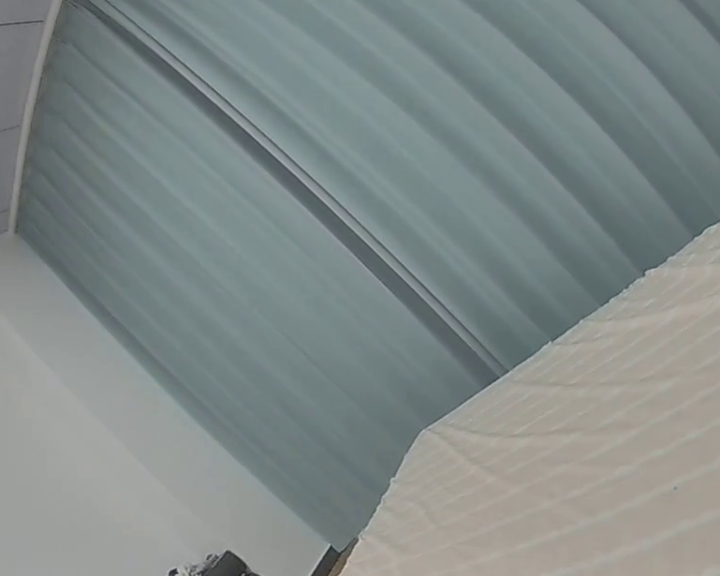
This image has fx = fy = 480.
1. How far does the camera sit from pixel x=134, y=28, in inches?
roughly 75.5 inches
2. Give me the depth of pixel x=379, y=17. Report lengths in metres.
roughly 1.519 metres
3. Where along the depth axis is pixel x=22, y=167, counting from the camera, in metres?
roughly 2.567 metres
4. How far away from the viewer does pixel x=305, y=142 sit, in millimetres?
roughly 1782 millimetres
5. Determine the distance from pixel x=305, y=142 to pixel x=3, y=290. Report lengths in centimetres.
roughly 210.8 centimetres
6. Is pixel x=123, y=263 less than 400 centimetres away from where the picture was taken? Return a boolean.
true
